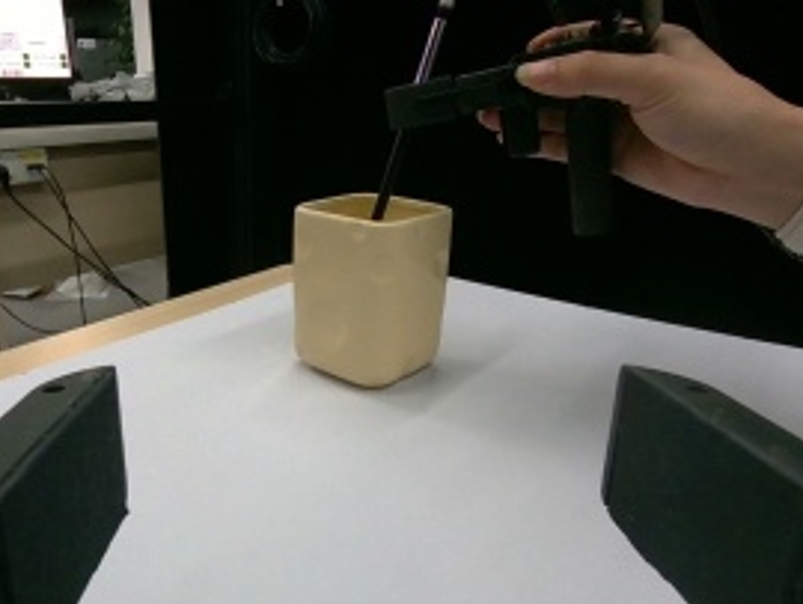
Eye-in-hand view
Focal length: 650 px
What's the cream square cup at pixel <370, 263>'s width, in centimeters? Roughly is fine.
approx. 10 centimeters
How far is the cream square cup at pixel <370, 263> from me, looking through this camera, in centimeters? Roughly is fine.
approx. 38 centimeters
